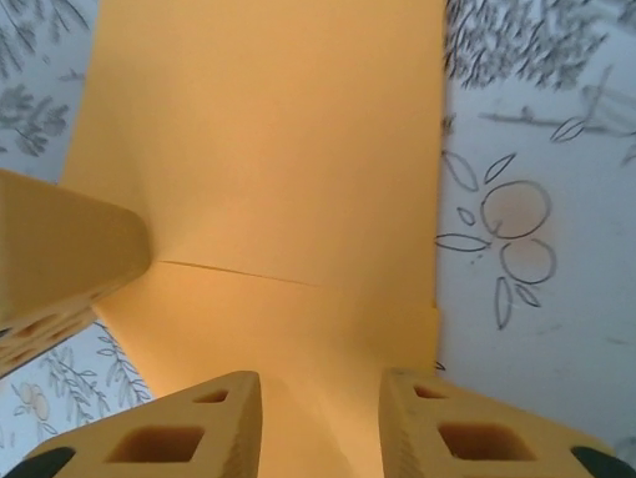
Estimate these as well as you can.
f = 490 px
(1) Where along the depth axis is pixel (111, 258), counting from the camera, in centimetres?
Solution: Roughly 11.9 cm from the viewpoint.
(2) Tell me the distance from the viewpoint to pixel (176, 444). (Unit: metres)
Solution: Around 0.074 m.
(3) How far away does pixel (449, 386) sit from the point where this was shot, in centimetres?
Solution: Roughly 8.4 cm from the viewpoint.
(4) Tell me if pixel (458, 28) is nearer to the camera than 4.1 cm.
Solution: no
